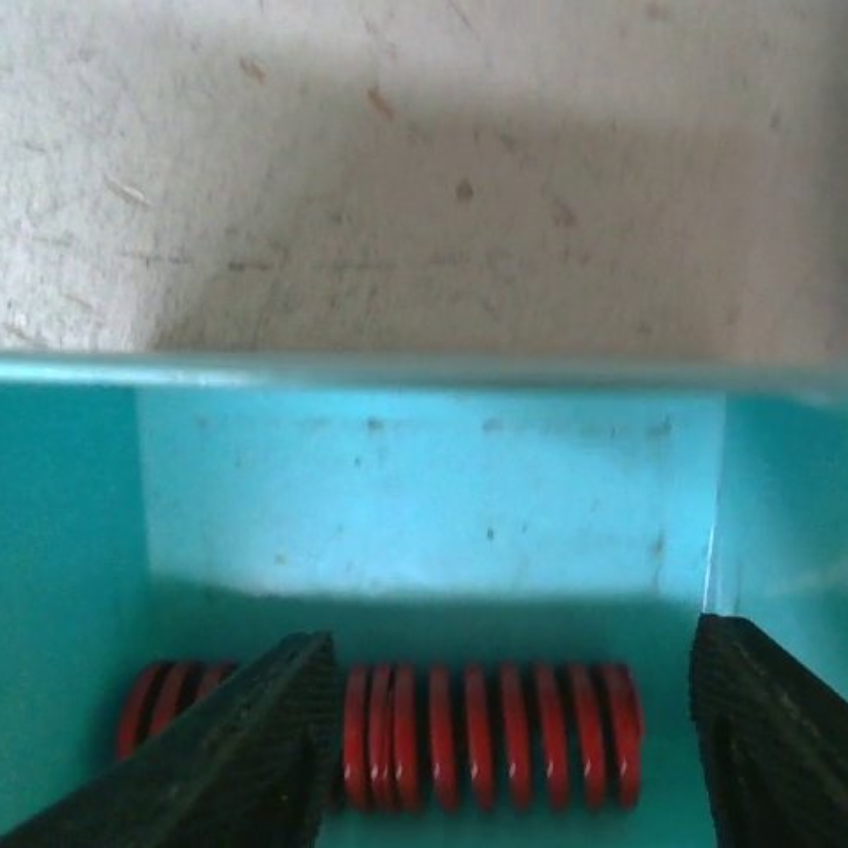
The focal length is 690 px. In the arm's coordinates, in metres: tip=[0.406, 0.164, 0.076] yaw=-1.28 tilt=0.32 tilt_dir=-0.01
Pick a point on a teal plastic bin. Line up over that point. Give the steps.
Teal plastic bin: at (136, 511)
Going straight down, the gripper lands at: (479, 526)
Error right in the image ≈ -0.074 m
Error up in the image ≈ 0.005 m
Image right, in the arm's axes = (cos(yaw), sin(yaw)) = (cos(-1.28), sin(-1.28)) = (0.287, -0.958)
Image up, in the arm's axes = (-sin(yaw), cos(yaw)) = (0.958, 0.287)
Move = error right × image right + error up × image up = -0.074 × (0.287, -0.958) + 0.005 × (0.958, 0.287) = (-0.016, 0.072) m
New position = tip + move = (0.406, 0.164) + (-0.016, 0.072) = (0.390, 0.236) m
Length of the move = √((-0.016)² + 0.072²) = 0.074 m
Lined up to begin with (within 0.02 m)? 0.074 ≥ 0.02, so no
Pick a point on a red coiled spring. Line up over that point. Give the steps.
Red coiled spring: at (426, 728)
Going straight down, the gripper lands at: (479, 526)
Error right in the image ≈ -0.013 m
Error up in the image ≈ -0.039 m
Image right, in the arm's axes = (cos(yaw), sin(yaw)) = (cos(-1.28), sin(-1.28)) = (0.287, -0.958)
Image up, in the arm's axes = (-sin(yaw), cos(yaw)) = (0.958, 0.287)
Move = error right × image right + error up × image up = -0.013 × (0.287, -0.958) + (-0.039) × (0.958, 0.287) = (-0.041, 0.001) m
New position = tip + move = (0.406, 0.164) + (-0.041, 0.001) = (0.365, 0.165) m
Length of the move = √((-0.041)² + 0.001²) = 0.041 m
Lined up to begin with (within 0.02 m)? 0.041 ≥ 0.02, so no
